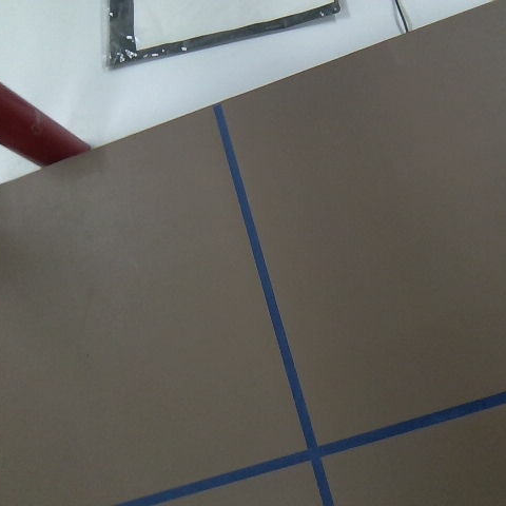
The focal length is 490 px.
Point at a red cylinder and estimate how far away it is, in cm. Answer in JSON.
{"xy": [18, 125], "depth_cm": 53.1}
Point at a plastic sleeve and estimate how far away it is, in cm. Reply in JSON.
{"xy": [219, 25], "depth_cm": 69.3}
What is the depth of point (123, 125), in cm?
66.9
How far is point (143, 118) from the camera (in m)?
0.668
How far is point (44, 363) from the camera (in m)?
0.526
